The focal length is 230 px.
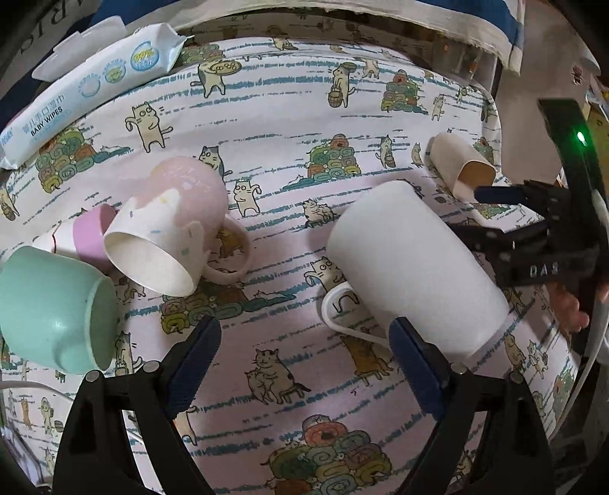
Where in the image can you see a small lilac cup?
[91, 232]

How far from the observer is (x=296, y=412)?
0.13 meters

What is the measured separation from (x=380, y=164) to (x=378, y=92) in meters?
0.11

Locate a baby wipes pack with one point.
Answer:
(91, 88)

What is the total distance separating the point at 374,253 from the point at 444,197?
0.23m

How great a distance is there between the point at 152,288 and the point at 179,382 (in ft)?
0.45

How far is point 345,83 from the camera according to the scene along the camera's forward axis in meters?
0.20

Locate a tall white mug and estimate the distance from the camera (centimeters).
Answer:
(415, 267), 11.1 centimeters

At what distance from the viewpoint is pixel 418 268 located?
0.11 m

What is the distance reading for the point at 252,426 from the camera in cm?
11.8

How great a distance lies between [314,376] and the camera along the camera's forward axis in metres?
0.14

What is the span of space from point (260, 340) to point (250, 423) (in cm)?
6.2

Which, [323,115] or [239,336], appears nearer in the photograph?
[239,336]

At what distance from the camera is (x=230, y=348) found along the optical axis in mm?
152

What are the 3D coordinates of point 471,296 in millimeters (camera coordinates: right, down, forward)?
(85, 21, 94)

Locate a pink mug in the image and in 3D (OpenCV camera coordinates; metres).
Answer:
(171,225), at (-0.082, -0.018, 0.129)

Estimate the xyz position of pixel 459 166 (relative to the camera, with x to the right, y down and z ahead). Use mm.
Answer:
(208, -117, 245)

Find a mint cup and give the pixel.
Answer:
(53, 308)

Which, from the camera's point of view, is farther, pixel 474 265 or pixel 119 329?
pixel 119 329

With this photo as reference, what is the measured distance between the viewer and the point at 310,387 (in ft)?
0.45

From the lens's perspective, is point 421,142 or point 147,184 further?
point 421,142

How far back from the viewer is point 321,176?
0.920 feet
